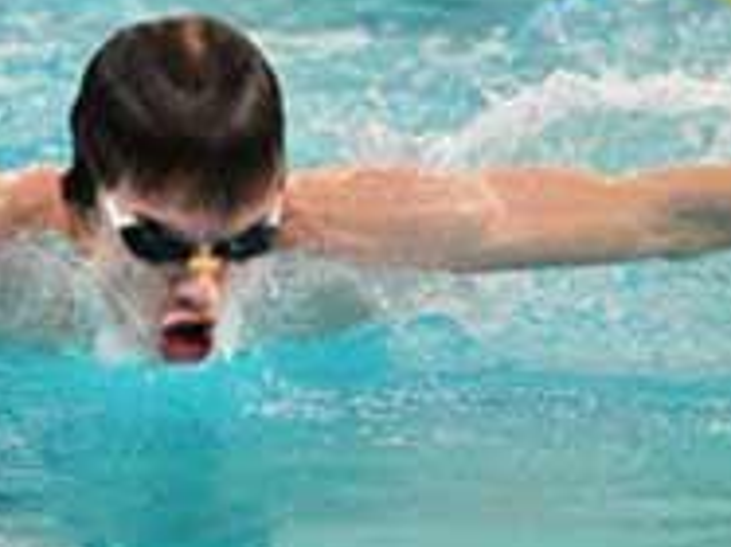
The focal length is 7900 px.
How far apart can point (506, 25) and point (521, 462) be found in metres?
5.13

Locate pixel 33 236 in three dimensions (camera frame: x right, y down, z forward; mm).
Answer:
(-332, -37, 7877)

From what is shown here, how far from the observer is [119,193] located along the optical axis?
23.6 feet

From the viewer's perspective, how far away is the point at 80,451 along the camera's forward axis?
7894 millimetres

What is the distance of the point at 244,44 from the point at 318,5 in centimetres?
574

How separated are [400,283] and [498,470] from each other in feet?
1.79

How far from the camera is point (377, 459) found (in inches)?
309

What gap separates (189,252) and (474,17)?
590 centimetres

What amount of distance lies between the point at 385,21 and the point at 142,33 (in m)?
5.51

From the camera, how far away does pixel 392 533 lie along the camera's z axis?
7309 millimetres

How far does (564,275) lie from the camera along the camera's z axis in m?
9.24

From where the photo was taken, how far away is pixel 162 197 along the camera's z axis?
7.15 metres

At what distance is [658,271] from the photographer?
368 inches

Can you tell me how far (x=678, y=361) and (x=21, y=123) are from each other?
8.53 feet

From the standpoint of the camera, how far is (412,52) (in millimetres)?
12263

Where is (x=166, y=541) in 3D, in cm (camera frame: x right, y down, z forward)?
(-18, 25, 729)

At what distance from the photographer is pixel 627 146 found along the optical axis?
34.6ft

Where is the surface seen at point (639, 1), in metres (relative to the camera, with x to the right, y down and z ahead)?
(0.45, -0.45, 13.08)
